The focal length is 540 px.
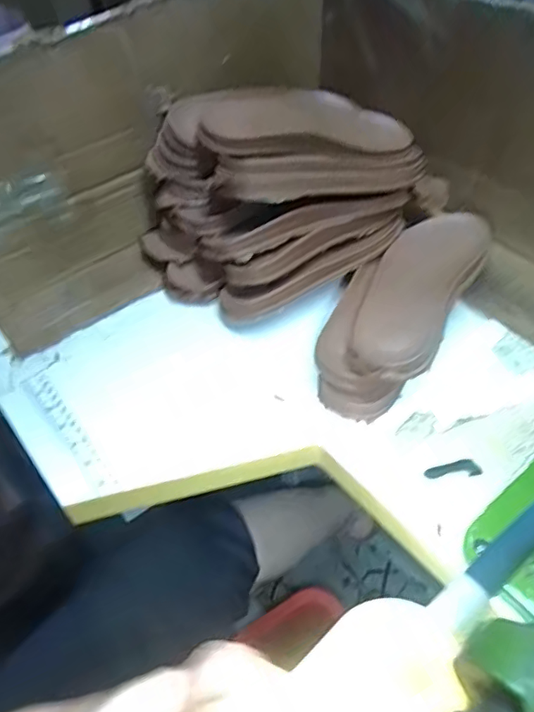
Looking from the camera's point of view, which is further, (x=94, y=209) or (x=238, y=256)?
(x=94, y=209)

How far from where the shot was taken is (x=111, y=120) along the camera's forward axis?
2.057 feet

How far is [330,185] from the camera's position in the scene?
1.929 ft

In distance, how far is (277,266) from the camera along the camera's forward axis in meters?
0.564

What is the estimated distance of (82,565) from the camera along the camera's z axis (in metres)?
1.020

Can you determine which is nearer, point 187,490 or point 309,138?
point 187,490

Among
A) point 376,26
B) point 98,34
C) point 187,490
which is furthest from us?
point 376,26

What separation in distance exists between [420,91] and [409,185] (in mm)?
142

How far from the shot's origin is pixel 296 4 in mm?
619

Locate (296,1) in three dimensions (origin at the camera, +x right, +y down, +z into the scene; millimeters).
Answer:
(34, -404, 617)

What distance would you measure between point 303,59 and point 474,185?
262 millimetres

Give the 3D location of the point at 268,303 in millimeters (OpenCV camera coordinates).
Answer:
(2, -54, 558)

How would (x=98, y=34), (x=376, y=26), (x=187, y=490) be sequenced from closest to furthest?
(x=187, y=490) → (x=98, y=34) → (x=376, y=26)

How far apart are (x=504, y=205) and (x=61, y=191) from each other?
512 millimetres

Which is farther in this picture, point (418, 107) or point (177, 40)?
point (418, 107)

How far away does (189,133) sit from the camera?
0.604 m

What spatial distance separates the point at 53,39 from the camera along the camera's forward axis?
1.786 ft

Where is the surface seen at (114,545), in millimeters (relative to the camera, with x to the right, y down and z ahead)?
(-288, 358, 1021)

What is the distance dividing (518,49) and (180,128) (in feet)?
1.196

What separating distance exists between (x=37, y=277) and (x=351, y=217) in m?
0.377

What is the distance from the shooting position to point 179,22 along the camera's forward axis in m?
0.589

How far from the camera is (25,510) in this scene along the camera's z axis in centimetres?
90.3

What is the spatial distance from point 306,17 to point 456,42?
17.5 centimetres
